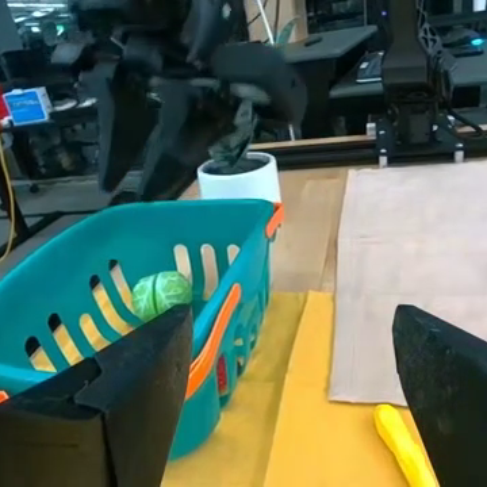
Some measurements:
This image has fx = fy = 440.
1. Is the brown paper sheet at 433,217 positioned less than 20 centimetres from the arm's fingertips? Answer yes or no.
no
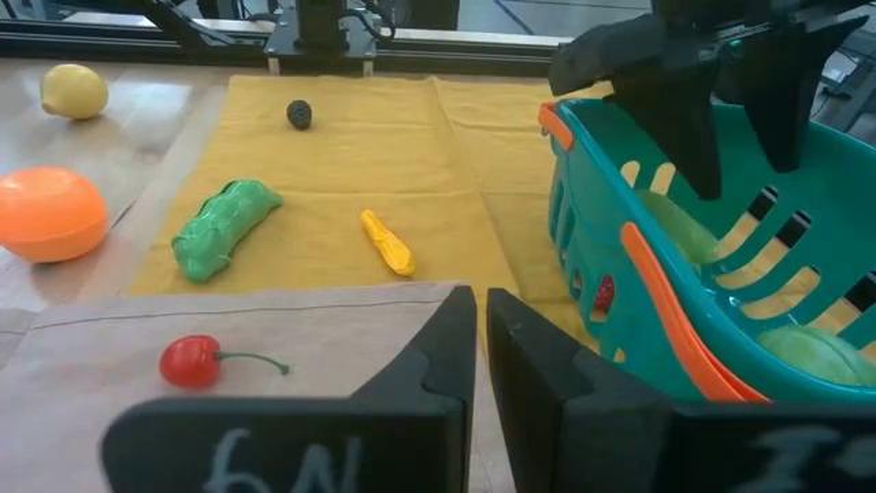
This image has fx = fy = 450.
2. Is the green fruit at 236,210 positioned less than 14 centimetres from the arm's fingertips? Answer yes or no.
no
